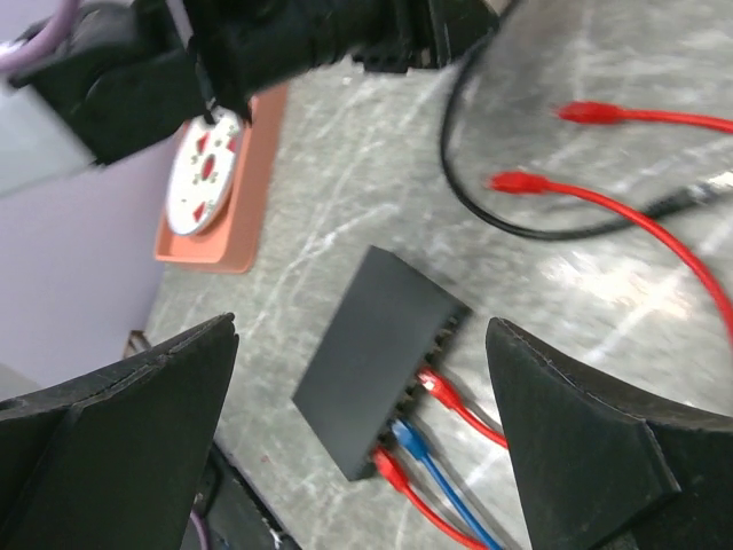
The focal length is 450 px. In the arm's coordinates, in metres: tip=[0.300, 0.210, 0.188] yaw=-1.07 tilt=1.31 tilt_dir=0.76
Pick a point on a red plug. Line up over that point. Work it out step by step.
Red plug: pixel (578, 111)
Where the gripper would land: (573, 372)
Gap right in the image ≈ 0.031 m
Gap up in the image ≈ 0.163 m
Image right, in the arm's axes = (cos(yaw), sin(yaw)) = (cos(-1.07), sin(-1.07)) = (0.480, -0.877)
Image up, in the arm's axes = (-sin(yaw), cos(yaw)) = (0.877, 0.480)
Move = gap right × image right + gap up × image up = 0.031 × (0.480, -0.877) + 0.163 × (0.877, 0.480) = (0.158, 0.051) m
Target = tip + move = (0.300, 0.210) + (0.158, 0.051) = (0.458, 0.261) m
Length of the move = √(0.158² + 0.051²) = 0.166 m
Lined up before moving (within 0.02 m)? 0.166 ≥ 0.02, so no
